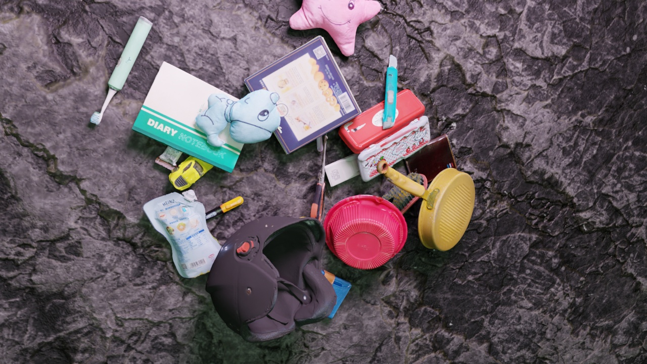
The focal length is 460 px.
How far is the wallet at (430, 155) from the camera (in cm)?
111.1
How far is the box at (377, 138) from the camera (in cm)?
103.1
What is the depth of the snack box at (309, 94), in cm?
96.5
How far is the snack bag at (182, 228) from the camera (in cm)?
97.1
